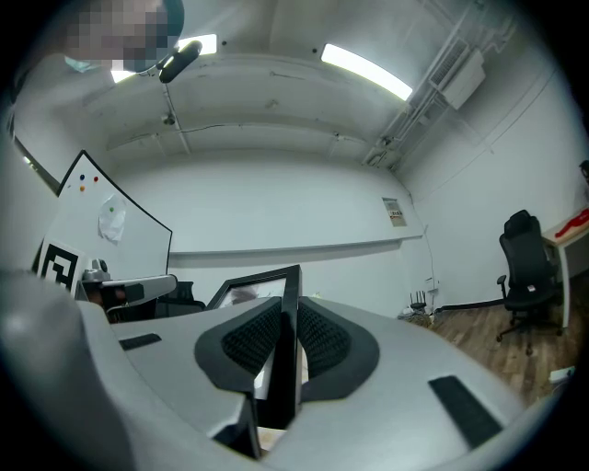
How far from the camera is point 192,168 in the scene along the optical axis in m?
1.645

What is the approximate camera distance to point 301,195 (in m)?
1.786

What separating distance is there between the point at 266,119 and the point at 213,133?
781 mm

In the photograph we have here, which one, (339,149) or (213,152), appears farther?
(339,149)

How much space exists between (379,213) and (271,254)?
173.2cm

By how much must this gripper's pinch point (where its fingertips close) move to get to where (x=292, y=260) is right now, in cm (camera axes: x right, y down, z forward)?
(-0.4, 28.3, 147.3)

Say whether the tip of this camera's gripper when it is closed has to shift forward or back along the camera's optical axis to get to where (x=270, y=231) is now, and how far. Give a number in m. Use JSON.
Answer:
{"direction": "forward", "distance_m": 1.420}

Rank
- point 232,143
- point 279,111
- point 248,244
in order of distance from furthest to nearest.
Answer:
point 232,143, point 279,111, point 248,244

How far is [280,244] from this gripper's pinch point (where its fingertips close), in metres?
1.397

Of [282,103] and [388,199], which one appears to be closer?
[282,103]

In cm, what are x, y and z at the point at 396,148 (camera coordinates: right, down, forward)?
(195.4, -157.9, 204.8)

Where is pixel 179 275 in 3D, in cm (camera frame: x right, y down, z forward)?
(-127.3, 49.4, 127.4)

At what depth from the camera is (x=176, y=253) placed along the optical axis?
1.249 metres

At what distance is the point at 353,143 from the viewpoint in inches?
78.98

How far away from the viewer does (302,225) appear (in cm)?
162.3

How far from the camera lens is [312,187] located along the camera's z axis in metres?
1.874

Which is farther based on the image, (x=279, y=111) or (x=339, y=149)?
(x=339, y=149)

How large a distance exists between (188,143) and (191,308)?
2.235 m

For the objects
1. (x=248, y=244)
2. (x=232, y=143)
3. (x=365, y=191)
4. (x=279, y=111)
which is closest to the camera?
(x=248, y=244)

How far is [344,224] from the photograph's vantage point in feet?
5.737

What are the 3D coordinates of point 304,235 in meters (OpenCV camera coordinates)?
(0.126, 0.038, 1.585)

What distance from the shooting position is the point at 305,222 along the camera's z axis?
1.650m

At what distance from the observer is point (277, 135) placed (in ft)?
5.974

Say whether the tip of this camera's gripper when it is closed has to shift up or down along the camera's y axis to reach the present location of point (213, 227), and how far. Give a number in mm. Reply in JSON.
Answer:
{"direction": "up", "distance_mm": 97}

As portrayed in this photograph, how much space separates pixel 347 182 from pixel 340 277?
1.442 meters

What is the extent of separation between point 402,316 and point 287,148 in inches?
119.32

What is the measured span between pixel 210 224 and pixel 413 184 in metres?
3.477
